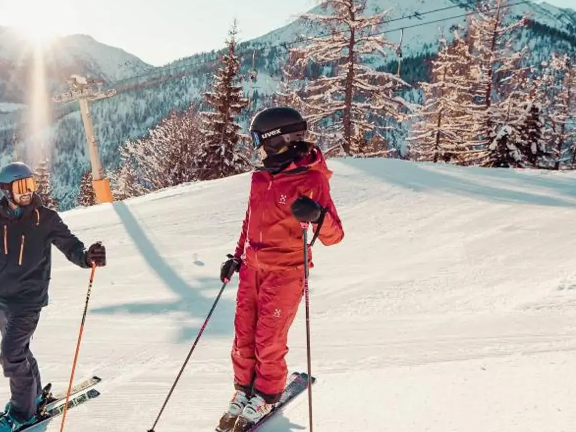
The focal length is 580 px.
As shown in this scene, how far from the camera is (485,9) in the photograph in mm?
28636

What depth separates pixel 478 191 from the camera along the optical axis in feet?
43.4

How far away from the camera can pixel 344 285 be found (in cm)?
820

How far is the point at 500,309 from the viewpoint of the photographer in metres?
6.78

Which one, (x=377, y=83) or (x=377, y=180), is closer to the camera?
(x=377, y=180)

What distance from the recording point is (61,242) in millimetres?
4263

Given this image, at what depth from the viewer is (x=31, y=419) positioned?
4302 millimetres

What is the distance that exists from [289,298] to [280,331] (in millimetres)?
261

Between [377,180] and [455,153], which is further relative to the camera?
[455,153]

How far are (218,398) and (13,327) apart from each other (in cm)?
179

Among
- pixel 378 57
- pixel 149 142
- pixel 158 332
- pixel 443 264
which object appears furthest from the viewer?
pixel 149 142

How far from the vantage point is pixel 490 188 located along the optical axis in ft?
44.5

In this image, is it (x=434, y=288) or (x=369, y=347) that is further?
(x=434, y=288)

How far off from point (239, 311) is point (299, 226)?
835mm

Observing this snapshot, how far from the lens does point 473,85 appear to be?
29854 mm

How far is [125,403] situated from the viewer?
482 cm

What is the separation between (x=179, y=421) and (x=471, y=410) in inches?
78.7

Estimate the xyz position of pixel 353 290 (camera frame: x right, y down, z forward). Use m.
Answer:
(0.72, 0.96, 7.98)

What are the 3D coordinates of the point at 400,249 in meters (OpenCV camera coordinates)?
(1.56, 0.52, 9.71)

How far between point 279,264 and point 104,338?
3.75 meters

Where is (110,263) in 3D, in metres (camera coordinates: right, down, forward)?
(-3.16, 0.85, 9.80)

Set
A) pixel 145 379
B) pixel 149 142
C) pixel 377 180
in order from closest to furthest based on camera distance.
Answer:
pixel 145 379
pixel 377 180
pixel 149 142

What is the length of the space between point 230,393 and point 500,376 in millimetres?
2026
